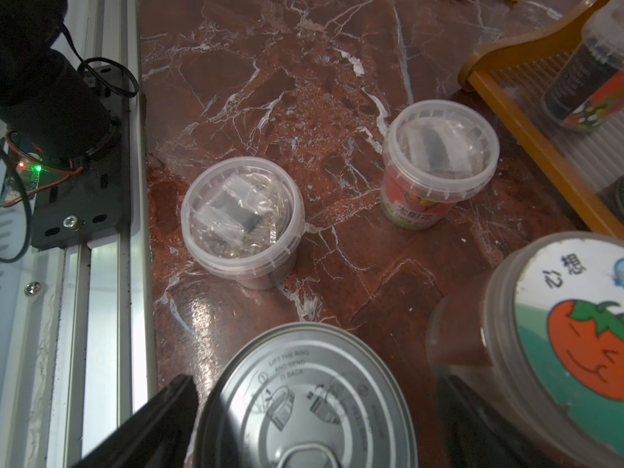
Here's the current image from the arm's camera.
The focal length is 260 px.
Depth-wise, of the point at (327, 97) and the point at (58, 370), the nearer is the point at (58, 370).
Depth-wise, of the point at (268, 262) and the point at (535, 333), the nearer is the point at (535, 333).
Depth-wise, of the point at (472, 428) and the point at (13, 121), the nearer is the point at (472, 428).
